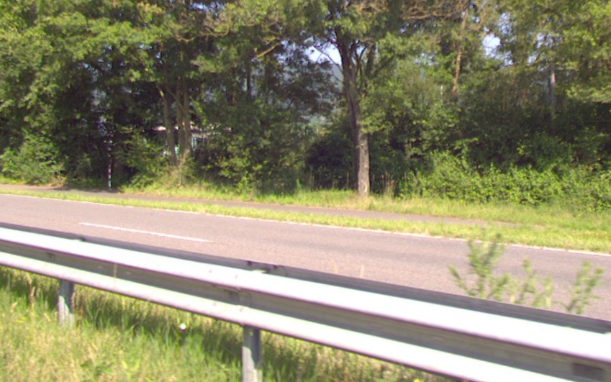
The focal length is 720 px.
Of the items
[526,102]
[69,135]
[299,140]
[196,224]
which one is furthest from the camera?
[69,135]

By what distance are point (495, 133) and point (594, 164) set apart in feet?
11.8

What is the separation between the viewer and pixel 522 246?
12161 millimetres

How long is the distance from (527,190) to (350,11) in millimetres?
9922

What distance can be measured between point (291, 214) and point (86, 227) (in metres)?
6.28

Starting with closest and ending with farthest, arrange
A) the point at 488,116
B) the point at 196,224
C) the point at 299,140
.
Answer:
the point at 196,224, the point at 299,140, the point at 488,116

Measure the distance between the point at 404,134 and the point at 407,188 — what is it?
143 inches

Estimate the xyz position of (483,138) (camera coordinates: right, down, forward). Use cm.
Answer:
(674, -194, 2688)

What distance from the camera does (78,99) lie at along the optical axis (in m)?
32.4

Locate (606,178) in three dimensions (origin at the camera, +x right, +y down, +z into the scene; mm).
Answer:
(9882, -402, 23419)

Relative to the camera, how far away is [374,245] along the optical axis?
12.5 m

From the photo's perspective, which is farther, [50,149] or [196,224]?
[50,149]

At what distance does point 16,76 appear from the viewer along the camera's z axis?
101ft

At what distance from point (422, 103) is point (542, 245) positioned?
18691mm

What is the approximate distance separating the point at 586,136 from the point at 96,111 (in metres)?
20.0

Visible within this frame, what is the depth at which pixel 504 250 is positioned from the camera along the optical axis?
11.9 meters

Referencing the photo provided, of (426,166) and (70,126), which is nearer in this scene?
(426,166)

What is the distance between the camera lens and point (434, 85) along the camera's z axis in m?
29.2

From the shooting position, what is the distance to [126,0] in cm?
2699

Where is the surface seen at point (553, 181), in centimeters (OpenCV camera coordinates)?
(843, -31, 2428)

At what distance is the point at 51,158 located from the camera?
106ft

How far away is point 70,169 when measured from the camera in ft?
108

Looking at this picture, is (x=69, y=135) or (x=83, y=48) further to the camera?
(x=69, y=135)
